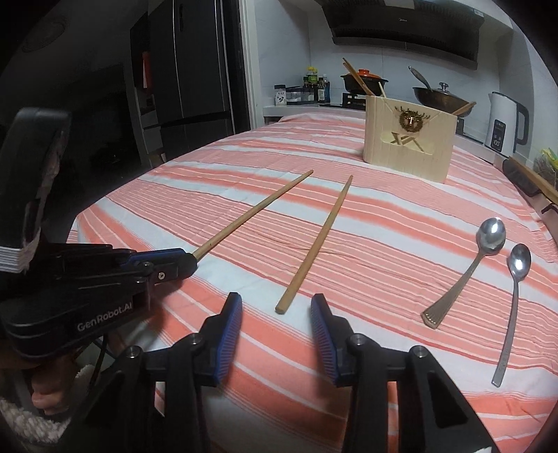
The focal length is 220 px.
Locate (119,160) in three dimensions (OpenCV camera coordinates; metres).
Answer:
(-2.851, -1.478, 2.939)

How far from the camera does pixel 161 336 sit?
114 mm

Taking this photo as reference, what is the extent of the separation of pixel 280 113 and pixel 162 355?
3.267 ft

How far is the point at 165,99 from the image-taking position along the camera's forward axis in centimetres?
113.4

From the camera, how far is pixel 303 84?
104.6 cm

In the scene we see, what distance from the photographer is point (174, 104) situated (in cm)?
111.8

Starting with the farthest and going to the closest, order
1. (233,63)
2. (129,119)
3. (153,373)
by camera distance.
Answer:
1. (129,119)
2. (233,63)
3. (153,373)

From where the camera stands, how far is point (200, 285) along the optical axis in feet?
0.489

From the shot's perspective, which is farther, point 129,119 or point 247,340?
point 129,119

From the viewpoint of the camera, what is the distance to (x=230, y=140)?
53.5cm

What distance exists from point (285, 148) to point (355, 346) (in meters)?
0.412

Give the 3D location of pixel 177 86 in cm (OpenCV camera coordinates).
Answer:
(-63.0, -99.3, 100.4)

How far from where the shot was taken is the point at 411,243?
16.9cm

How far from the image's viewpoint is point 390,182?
27.2 cm

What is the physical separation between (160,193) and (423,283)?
350mm

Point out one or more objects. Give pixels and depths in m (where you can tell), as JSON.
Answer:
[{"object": "white kettle", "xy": [506, 128]}, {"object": "wooden utensil holder", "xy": [408, 139], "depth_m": 0.265}]

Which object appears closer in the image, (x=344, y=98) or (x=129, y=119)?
(x=344, y=98)

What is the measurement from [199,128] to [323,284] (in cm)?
128.6
